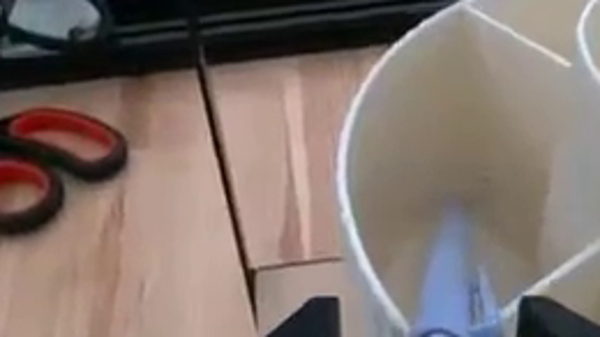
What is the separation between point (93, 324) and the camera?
1.001 ft

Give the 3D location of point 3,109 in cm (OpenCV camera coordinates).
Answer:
(-15.8, -3.1, 41.9)

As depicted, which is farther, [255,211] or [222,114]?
[222,114]

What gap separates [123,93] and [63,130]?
44 mm

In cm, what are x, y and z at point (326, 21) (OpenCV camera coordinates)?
(1.6, -8.4, 43.6)

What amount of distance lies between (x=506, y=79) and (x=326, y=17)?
26.5 cm

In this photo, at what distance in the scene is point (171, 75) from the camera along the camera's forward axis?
1.429ft

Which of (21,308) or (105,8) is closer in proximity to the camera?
(21,308)

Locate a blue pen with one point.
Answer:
[444,301]

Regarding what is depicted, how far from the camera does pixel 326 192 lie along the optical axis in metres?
0.350

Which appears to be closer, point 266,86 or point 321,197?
point 321,197

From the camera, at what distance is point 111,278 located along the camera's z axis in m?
0.323

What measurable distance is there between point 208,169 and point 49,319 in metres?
0.103

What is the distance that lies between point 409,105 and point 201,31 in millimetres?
273

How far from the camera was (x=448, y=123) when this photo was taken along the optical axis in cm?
19.5

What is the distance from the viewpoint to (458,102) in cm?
19.3

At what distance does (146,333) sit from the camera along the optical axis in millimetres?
298

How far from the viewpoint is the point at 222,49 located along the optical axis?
0.438 meters
